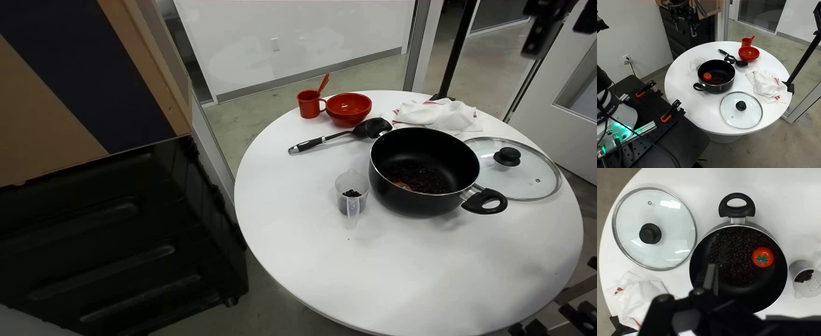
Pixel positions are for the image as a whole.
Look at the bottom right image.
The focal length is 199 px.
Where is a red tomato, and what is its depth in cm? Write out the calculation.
Position in the image: (763, 257)
Edge pixels: (752, 257), (774, 257)
Apparent span = 774 - 752 = 22 px
Real span ~ 6.1 cm
Distance from the camera = focal length * real span / apparent span = 199 * 6.1 / 22 = 55.2 cm
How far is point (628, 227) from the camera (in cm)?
60.3
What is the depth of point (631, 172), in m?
1.342
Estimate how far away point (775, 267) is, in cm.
57.7
